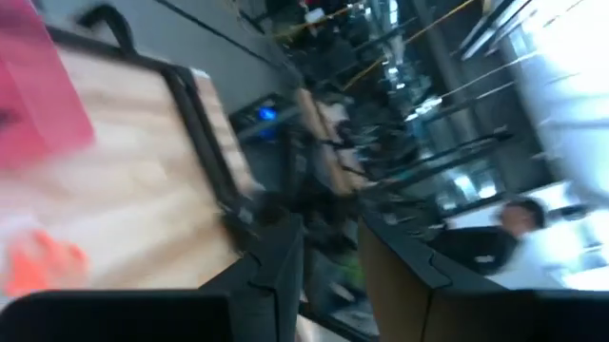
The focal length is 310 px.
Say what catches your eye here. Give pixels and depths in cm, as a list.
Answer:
- red tray [38, 85]: 36.6 cm

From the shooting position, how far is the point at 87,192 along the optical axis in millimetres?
403

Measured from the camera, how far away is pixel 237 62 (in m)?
3.440

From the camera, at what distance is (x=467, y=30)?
380.9 cm

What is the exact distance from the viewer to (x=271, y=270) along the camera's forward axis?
65mm

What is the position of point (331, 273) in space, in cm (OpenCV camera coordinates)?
(3.8, 15.2, 47.3)

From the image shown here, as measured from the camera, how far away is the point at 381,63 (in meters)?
4.182

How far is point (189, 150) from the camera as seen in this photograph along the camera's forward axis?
2.108 ft

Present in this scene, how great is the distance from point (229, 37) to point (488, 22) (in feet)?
10.109

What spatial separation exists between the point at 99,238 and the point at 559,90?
13.808ft

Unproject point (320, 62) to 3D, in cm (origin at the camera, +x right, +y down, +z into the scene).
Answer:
(19.6, -163.2, 448.7)

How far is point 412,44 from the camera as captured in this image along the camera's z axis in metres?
4.035

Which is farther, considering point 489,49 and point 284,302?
point 489,49

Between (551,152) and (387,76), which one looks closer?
(551,152)

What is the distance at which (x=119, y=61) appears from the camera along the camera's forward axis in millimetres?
552

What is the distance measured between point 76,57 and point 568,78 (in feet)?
13.691

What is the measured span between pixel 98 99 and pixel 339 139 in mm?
1709

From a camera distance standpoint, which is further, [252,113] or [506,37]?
[506,37]
